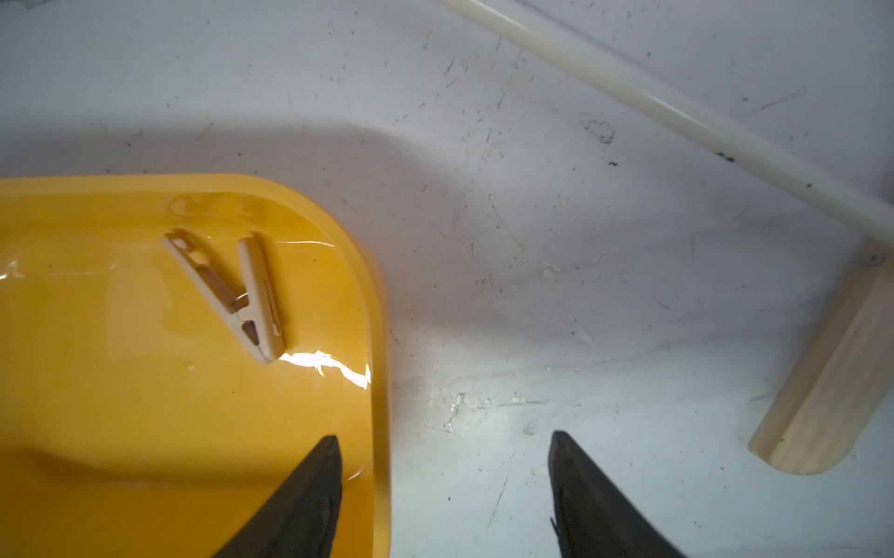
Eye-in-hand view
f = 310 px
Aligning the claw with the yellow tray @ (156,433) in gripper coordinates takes 16.0 cm to the left and 6.5 cm down.
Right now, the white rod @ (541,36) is 17.6 cm from the gripper tips.
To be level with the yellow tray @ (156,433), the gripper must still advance 5.4 cm.
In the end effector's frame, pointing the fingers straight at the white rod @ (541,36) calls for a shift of 4.8 cm to the right and 11.6 cm up.
